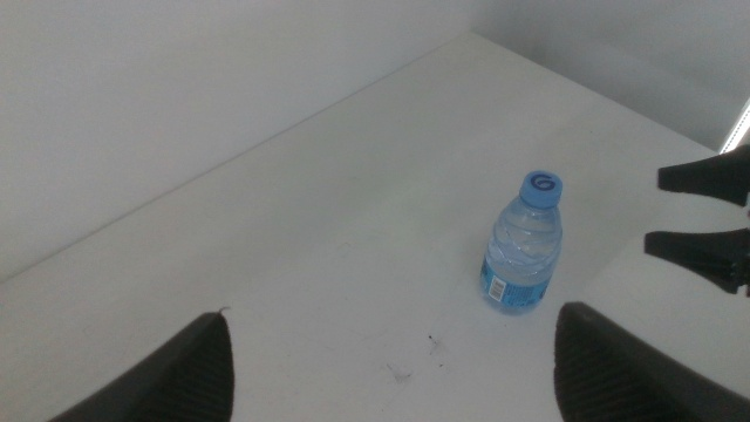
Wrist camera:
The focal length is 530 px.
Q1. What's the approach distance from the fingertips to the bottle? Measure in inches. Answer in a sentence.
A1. That'd be 12.2 inches.

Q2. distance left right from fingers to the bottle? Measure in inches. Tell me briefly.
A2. About 4.8 inches to the right.

